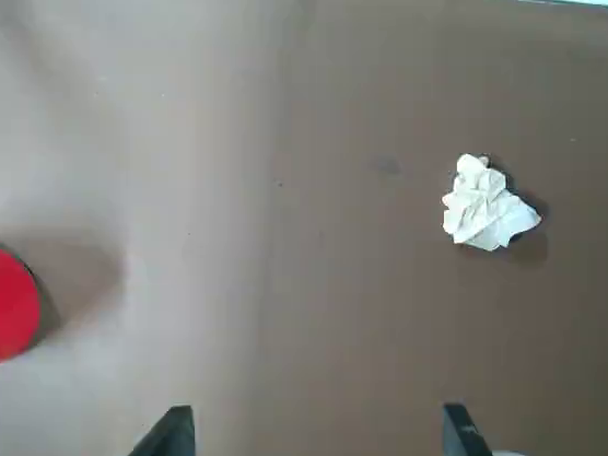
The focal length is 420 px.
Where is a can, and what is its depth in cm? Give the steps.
Location: (10, 312)
Opposite edges: (18, 258), (18, 354)
Span in the image = 354 - 258 = 96 px
True span ~ 14.1 cm
Depth = focal length * true span / span in the image = 420 * 14.1 / 96 = 61.7 cm
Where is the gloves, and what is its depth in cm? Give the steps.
Location: (484, 206)
Opposite edges: (453, 179), (509, 242)
Span in the image = sqrt((509 - 453)**2 + (242 - 179)**2) = 84 px
True span ~ 12.3 cm
Depth = focal length * true span / span in the image = 420 * 12.3 / 84 = 61.5 cm
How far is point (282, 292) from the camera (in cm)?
64.1
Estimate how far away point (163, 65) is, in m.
0.608
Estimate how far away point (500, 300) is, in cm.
64.9
